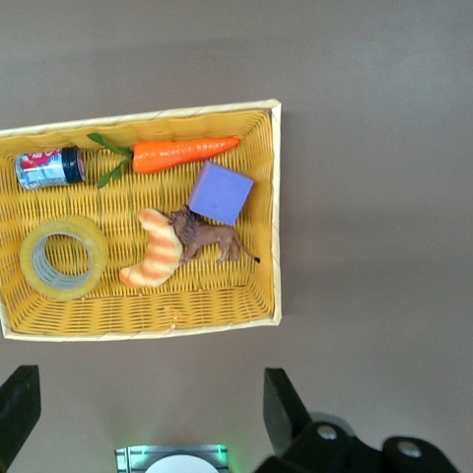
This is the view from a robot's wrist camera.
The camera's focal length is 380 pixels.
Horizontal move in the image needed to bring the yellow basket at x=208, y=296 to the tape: left.
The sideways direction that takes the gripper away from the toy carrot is right.
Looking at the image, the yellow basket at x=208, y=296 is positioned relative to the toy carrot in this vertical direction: down.
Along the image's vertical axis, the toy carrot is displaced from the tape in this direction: up.
